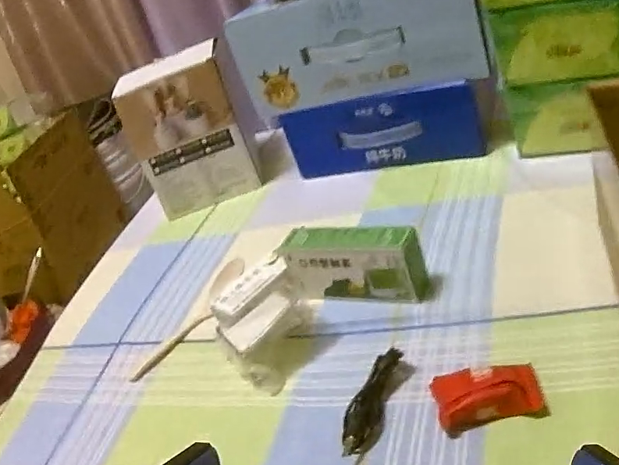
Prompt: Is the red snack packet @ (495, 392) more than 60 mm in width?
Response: No

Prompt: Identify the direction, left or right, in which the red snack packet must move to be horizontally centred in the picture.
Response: Left

